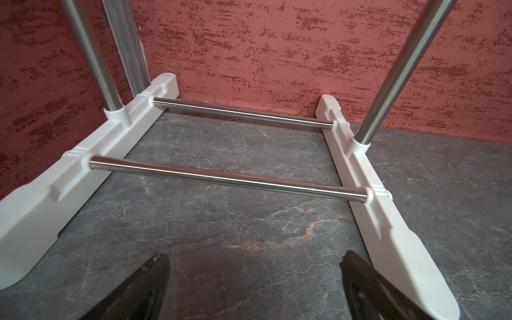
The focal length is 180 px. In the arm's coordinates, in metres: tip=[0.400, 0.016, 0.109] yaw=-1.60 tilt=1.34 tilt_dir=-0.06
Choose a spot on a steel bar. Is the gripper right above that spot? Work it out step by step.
Steel bar: pixel (98, 162)
Spot straight below the gripper: (241, 309)
Gap right in the image ≈ -0.179 m
Gap up in the image ≈ 0.121 m
Image right, in the arm's axes = (cos(yaw), sin(yaw)) = (cos(-1.60), sin(-1.60)) = (-0.029, -1.000)
Image up, in the arm's axes = (-sin(yaw), cos(yaw)) = (1.000, -0.029)
Move = gap right × image right + gap up × image up = -0.179 × (-0.029, -1.000) + 0.121 × (1.000, -0.029) = (0.126, 0.175) m
Target = tip + move = (0.400, 0.016) + (0.126, 0.175) = (0.526, 0.191) m
Length of the move = √(0.126² + 0.175²) = 0.216 m
Lined up (within 0.02 m)? 0.216 ≥ 0.02, so no
